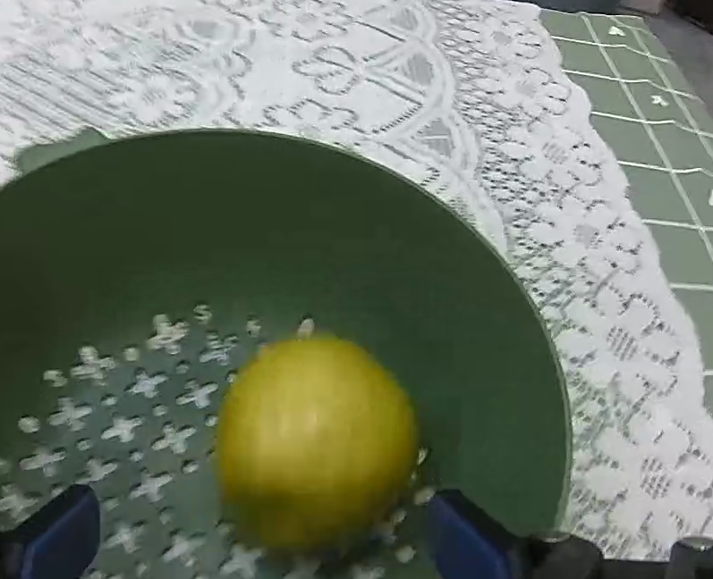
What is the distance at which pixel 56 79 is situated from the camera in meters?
0.382

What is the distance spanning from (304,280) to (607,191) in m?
0.202

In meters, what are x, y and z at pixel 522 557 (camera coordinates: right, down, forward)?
(0.027, 0.041, 0.097)

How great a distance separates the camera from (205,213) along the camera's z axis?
0.235 meters

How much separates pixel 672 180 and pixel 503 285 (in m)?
0.246

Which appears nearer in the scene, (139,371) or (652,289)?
(139,371)

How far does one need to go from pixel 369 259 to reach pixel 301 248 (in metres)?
0.026

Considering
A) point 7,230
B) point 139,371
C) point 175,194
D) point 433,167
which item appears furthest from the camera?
point 433,167

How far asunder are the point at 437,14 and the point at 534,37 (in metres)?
0.074

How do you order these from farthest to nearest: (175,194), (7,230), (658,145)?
(658,145) → (175,194) → (7,230)

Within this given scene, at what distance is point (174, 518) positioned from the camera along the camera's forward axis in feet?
0.710

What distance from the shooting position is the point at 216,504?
0.729 feet

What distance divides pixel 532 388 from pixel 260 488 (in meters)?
0.081

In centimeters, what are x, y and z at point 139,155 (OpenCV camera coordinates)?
(-7.3, -4.7, 21.8)

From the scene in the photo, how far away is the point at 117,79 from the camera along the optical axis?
384 mm

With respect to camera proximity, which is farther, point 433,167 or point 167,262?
point 433,167

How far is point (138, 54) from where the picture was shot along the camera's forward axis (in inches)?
15.89

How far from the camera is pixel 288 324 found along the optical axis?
0.263 metres

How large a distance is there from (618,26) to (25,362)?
0.516 m

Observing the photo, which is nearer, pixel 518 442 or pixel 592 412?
pixel 518 442

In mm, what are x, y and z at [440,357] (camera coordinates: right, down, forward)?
(28, 22, 219)

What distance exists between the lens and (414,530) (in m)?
0.216

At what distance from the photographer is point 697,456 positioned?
0.256 m
